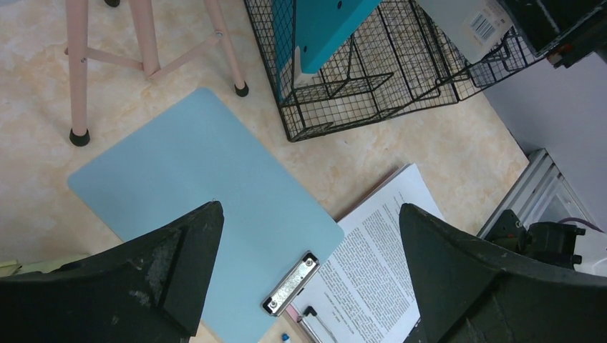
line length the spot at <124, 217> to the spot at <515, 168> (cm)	75.8
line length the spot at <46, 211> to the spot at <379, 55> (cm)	57.2
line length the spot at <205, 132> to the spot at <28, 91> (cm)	21.0
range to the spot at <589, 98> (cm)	61.3
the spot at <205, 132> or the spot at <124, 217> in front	spot at <124, 217>
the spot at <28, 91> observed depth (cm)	37.1
